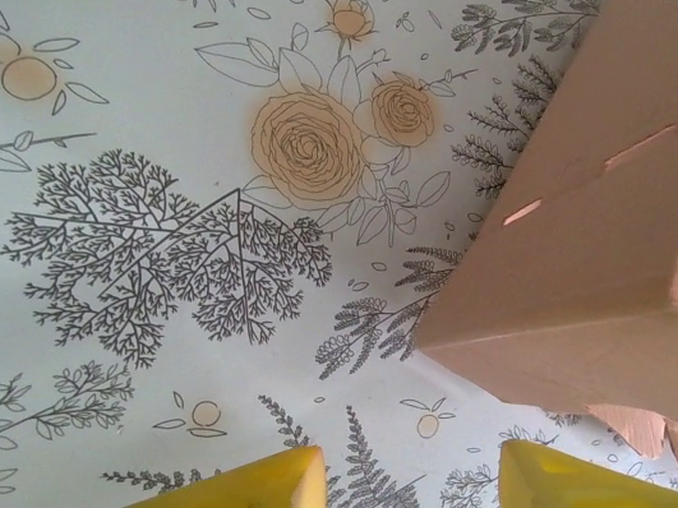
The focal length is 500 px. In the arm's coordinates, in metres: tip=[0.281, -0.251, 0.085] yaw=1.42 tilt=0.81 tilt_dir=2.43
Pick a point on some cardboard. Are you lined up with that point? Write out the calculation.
Cardboard: at (633, 273)
Going straight down, the gripper lands at: (304, 441)
Error right in the picture ≈ 0.022 m
Error up in the picture ≈ 0.032 m
Picture right, in the arm's axes = (cos(yaw), sin(yaw)) = (cos(1.42), sin(1.42)) = (0.150, 0.989)
Picture up, in the arm's axes = (-sin(yaw), cos(yaw)) = (-0.989, 0.150)
Move = error right × picture right + error up × picture up = 0.022 × (0.150, 0.989) + 0.032 × (-0.989, 0.150) = (-0.028, 0.027) m
New position = tip + move = (0.281, -0.251) + (-0.028, 0.027) = (0.253, -0.224) m
Length of the move = √((-0.028)² + 0.027²) = 0.039 m
Lined up (within 0.02 m)? 0.039 ≥ 0.02, so no
